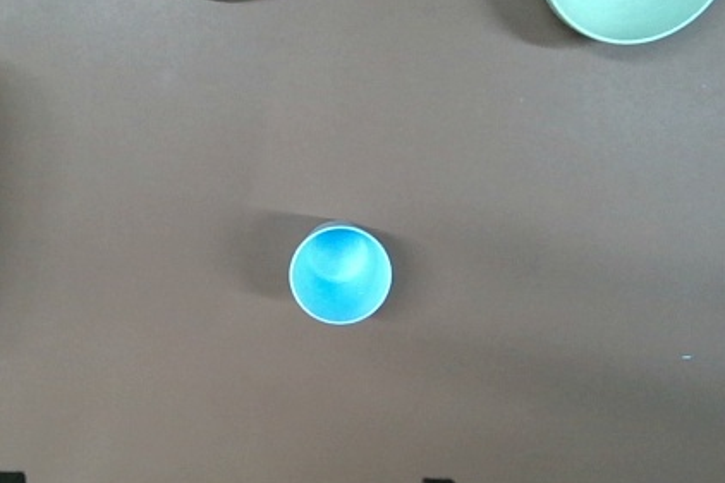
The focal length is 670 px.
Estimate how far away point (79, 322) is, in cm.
62.1
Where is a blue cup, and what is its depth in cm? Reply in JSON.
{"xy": [339, 272], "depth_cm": 58.4}
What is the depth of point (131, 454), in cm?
65.0
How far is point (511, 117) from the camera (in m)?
0.550
